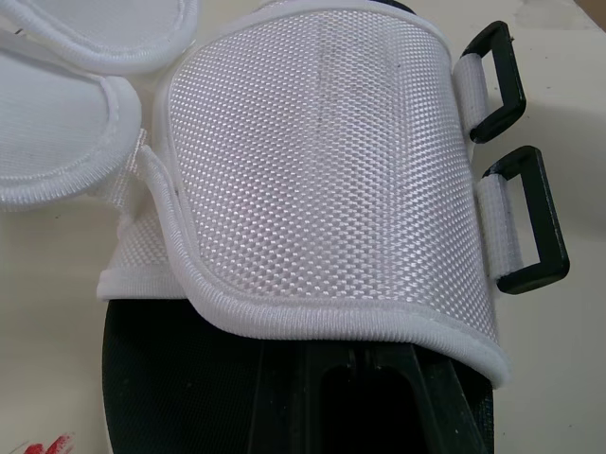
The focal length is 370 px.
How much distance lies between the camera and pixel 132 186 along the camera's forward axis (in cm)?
8.7

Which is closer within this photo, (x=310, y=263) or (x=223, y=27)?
(x=310, y=263)

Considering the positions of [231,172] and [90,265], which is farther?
[90,265]

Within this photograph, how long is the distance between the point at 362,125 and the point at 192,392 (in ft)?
0.25

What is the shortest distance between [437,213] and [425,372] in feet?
0.10

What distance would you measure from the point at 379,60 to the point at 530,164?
45mm

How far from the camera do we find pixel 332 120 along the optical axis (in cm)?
8.1

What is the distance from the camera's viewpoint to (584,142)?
17.8cm

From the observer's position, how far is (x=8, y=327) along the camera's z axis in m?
0.11

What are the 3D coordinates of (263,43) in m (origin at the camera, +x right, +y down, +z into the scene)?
(-0.011, -0.047, 0.095)

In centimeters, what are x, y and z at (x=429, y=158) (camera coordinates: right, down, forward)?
(2.8, -1.5, 8.3)

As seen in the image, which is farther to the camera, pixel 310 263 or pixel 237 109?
pixel 237 109

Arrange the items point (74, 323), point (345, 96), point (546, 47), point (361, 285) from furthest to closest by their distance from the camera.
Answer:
point (546, 47), point (74, 323), point (345, 96), point (361, 285)

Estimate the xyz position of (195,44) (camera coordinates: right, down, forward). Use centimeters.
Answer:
(-2.9, -4.8, 9.9)

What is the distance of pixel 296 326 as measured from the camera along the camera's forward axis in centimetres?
6.0

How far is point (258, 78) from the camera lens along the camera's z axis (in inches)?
3.57

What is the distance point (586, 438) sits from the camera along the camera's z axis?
9.8 centimetres

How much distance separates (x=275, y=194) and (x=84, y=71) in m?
0.05

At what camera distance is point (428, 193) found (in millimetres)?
78

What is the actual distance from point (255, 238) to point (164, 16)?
0.07 metres

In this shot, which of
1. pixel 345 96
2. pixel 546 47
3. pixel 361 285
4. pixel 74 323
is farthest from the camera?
pixel 546 47

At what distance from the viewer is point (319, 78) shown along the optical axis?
3.44 inches

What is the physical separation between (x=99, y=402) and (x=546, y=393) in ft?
0.41
